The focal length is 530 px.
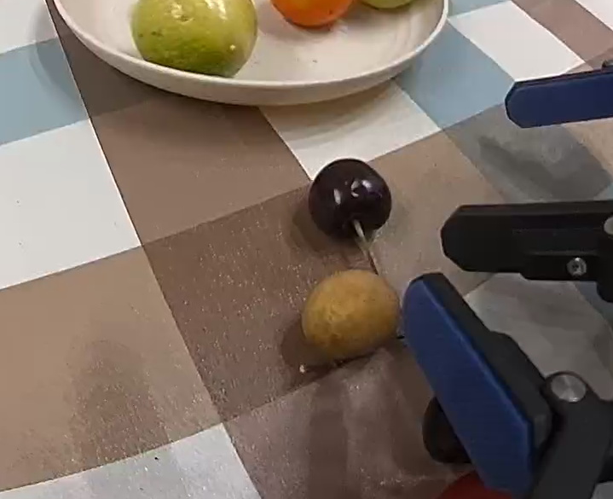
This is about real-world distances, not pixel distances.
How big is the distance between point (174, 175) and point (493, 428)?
14.1 cm

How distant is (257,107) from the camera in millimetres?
209

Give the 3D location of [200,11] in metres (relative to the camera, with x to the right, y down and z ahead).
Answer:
(-0.035, -0.082, 0.166)

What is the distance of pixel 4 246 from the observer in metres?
0.156

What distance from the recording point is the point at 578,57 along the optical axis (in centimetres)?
26.8

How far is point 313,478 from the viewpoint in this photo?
0.447 ft

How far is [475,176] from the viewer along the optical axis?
205 millimetres

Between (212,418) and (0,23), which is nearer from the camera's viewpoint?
(212,418)

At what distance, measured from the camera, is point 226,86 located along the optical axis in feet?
0.573

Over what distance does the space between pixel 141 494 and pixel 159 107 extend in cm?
14.7

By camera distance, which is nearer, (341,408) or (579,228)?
(579,228)

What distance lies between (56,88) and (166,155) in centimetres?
6.5

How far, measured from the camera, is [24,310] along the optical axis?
14.6 centimetres

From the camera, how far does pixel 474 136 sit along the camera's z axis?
8.56 inches

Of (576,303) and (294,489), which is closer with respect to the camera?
(294,489)

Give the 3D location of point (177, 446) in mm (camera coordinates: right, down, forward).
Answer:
(-32, 56, 135)

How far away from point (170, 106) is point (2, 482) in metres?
0.155

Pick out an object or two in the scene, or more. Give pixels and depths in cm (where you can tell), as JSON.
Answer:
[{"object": "plate", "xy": [420, 30]}, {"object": "dark plum", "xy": [349, 198], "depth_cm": 16.4}]
